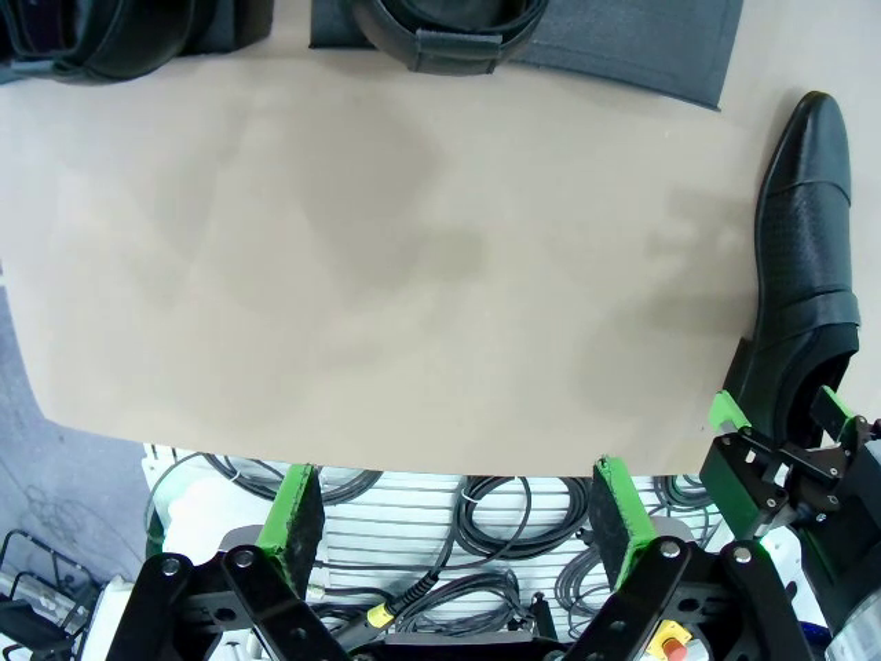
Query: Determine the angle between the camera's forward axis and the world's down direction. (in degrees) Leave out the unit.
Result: 25
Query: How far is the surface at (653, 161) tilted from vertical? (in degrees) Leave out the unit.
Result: 90
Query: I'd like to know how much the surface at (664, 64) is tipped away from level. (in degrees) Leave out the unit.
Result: 14
